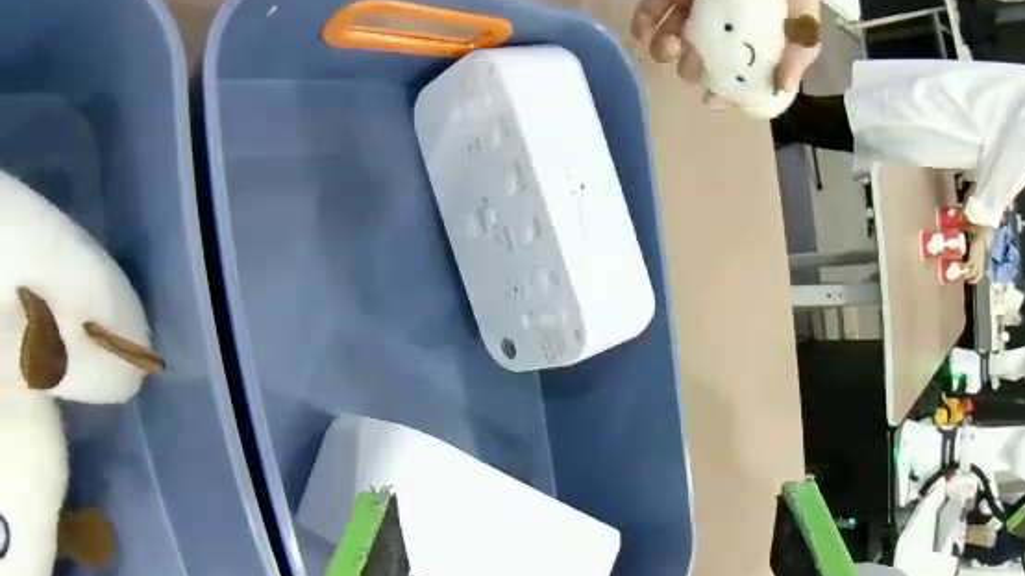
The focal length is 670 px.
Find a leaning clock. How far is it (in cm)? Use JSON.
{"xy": [530, 206], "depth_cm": 26.6}
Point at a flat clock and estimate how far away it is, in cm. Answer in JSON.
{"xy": [463, 525], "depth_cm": 22.5}
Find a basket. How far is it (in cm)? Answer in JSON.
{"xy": [354, 334], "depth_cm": 27.8}
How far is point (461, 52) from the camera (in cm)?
27.0
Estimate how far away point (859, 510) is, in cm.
159.3
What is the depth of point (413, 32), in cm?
24.0
